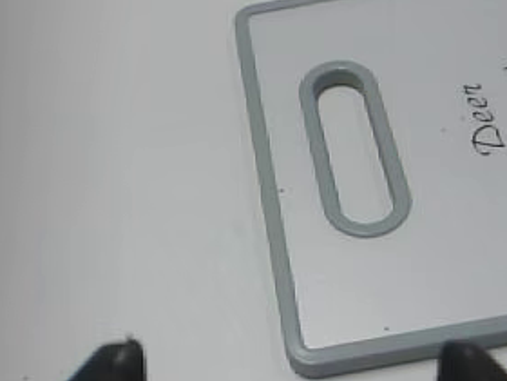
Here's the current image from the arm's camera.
- Give me the depth of the handle. Answer in centimeters.
= 45.8
- Can the hand, opened 2.4 cm, get around the handle? Yes or no?
= No
